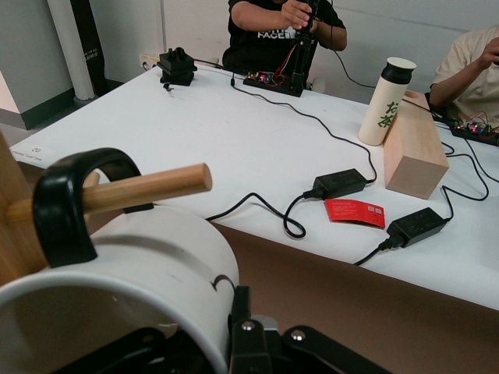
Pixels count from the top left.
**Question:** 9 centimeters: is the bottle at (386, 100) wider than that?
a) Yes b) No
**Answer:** b)

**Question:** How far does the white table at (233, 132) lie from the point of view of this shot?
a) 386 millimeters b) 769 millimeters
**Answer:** b)

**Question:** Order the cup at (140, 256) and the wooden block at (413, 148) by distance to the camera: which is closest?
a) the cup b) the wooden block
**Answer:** a)

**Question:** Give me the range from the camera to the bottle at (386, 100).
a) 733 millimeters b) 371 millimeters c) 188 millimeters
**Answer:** a)

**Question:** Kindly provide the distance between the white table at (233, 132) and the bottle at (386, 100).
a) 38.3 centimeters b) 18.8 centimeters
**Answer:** a)

